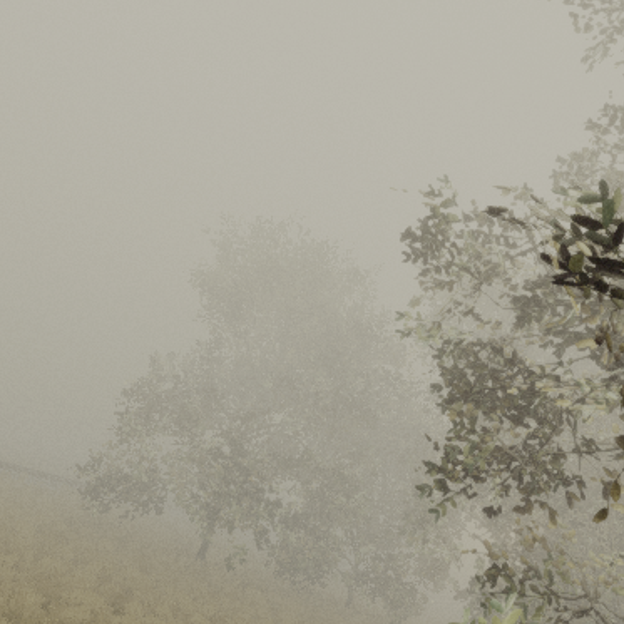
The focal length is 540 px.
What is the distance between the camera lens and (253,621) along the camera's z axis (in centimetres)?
1827

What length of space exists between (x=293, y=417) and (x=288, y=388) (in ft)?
4.92

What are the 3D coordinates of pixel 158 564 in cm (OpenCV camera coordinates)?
(-565, 934, 2115)

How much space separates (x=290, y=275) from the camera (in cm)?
2533

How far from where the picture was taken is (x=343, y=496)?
24.5 metres

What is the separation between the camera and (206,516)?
22934mm

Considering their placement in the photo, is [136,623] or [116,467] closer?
[136,623]

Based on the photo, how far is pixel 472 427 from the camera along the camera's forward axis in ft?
21.9

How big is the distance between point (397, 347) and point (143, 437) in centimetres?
1290

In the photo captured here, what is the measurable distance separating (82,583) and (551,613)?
12.7 meters

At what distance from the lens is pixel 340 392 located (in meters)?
23.2

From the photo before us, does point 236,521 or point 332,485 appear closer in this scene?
point 236,521

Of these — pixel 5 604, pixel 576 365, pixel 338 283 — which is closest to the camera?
pixel 5 604

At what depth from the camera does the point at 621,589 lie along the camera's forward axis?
268 inches

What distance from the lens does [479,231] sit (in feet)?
27.2

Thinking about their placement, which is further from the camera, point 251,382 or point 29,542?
point 251,382

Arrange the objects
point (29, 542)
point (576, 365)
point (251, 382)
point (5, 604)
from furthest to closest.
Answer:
point (251, 382)
point (576, 365)
point (29, 542)
point (5, 604)

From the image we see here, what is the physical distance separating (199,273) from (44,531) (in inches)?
515

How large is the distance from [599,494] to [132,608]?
49.2ft

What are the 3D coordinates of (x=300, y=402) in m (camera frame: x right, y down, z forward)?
(-0.44, 4.05, 25.01)

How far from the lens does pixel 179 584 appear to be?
66.1ft
